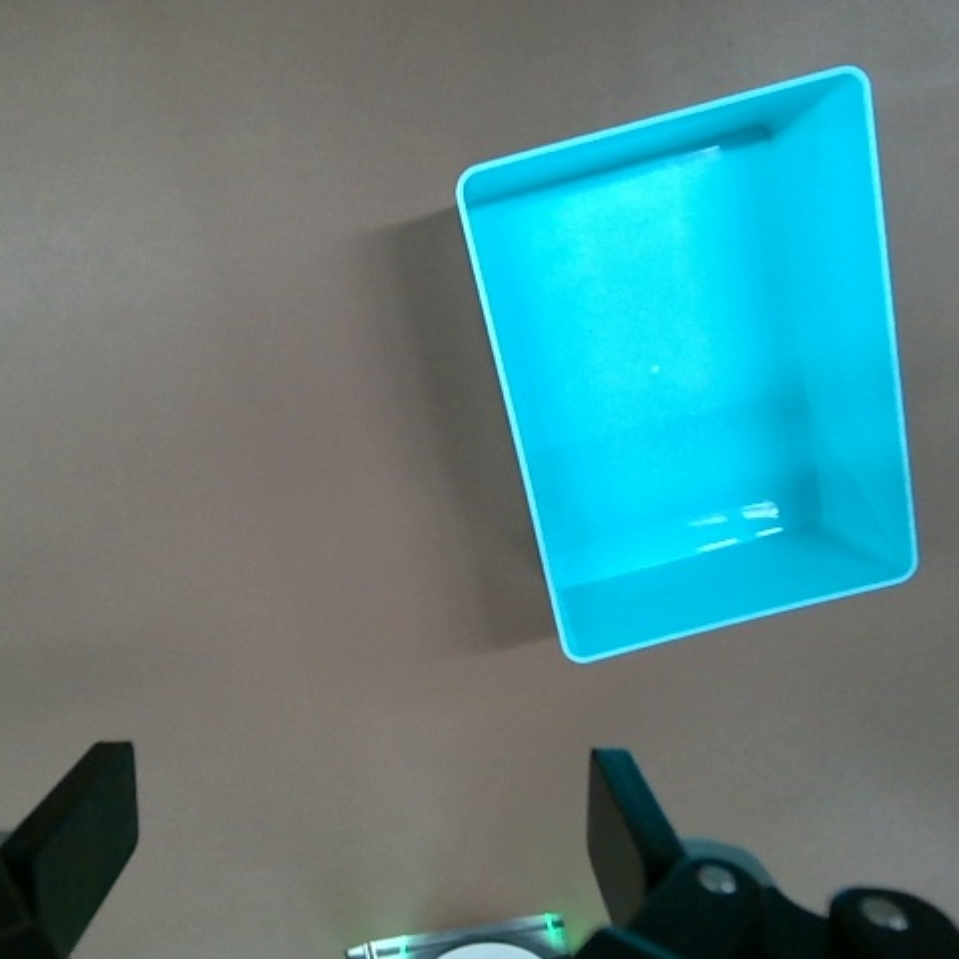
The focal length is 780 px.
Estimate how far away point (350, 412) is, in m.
0.57
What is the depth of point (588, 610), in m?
0.56
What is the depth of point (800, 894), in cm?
68.4
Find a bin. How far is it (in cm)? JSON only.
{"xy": [736, 600], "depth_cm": 52.9}
